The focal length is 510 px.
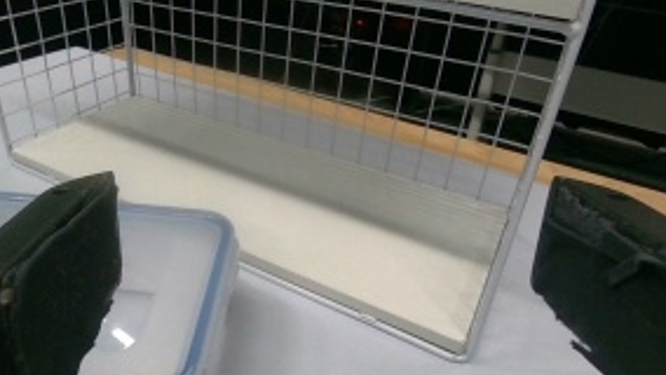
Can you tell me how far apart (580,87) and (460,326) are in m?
1.376

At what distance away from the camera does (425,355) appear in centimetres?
30.1

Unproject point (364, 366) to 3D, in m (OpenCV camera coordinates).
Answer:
(0.017, 0.099, 0.288)

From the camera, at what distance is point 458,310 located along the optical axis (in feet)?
1.033

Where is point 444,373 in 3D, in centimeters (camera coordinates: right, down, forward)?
(6.0, 10.3, 29.1)

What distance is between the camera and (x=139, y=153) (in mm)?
431

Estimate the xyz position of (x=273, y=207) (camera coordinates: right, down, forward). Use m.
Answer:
(-0.046, 0.015, 0.384)

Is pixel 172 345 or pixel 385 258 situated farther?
pixel 385 258

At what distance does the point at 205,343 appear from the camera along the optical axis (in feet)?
0.665

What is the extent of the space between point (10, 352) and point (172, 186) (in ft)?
1.139

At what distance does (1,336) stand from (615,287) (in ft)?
0.266

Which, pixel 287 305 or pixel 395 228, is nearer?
pixel 287 305

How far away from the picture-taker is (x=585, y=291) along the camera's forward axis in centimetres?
8.1

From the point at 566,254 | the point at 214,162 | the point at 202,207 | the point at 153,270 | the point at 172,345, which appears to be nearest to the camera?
the point at 566,254

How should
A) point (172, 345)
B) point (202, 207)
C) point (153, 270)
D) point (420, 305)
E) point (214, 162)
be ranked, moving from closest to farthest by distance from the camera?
point (172, 345) → point (153, 270) → point (420, 305) → point (202, 207) → point (214, 162)

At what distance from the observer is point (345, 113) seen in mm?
564

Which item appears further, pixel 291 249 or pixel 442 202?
pixel 442 202

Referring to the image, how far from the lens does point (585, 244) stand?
3.16 inches

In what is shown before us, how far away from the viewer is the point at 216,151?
448 millimetres

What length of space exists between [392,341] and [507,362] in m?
0.065

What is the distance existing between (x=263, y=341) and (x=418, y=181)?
20.5 cm

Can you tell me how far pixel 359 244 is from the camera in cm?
35.8

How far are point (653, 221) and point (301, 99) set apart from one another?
527 millimetres
